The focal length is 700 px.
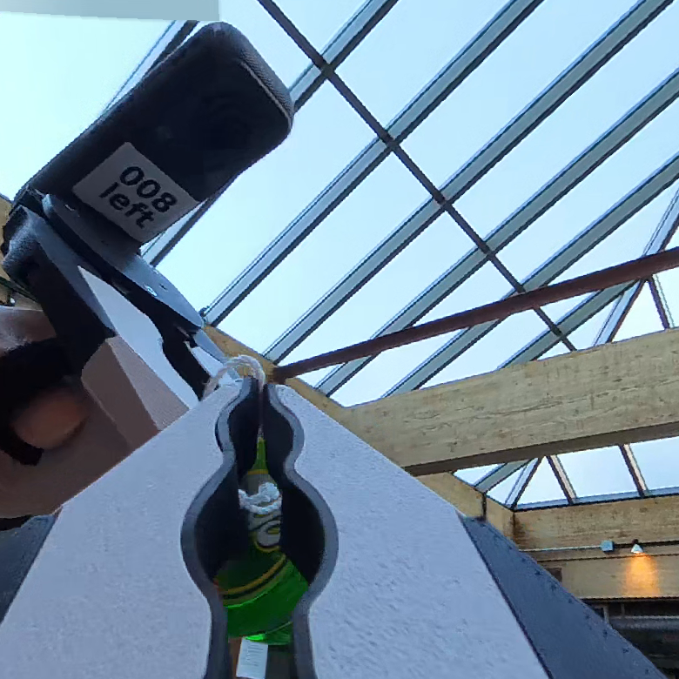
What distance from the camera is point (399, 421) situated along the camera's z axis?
16.313ft

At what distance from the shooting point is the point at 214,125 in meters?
0.26

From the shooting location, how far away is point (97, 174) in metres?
0.26

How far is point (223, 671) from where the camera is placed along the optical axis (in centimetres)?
7.0

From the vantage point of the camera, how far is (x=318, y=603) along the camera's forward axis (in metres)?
0.08

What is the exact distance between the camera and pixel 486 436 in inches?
177.43

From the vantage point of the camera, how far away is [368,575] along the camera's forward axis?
83mm

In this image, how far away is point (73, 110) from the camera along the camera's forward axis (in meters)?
4.42

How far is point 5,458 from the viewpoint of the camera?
0.21 metres
